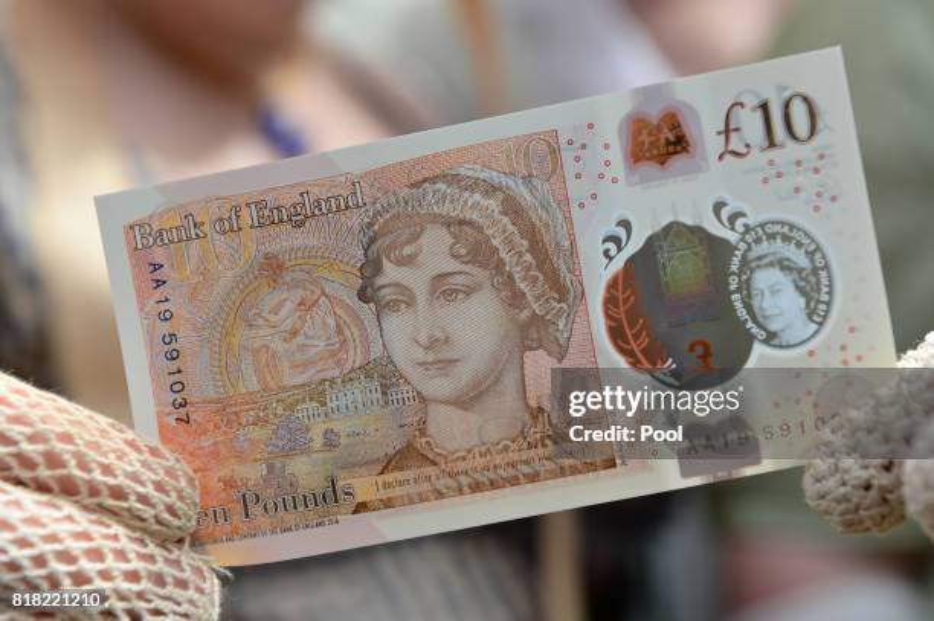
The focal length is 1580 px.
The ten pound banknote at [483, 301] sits 27.2 cm from the camera.
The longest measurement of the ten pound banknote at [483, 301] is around 13.1 cm.
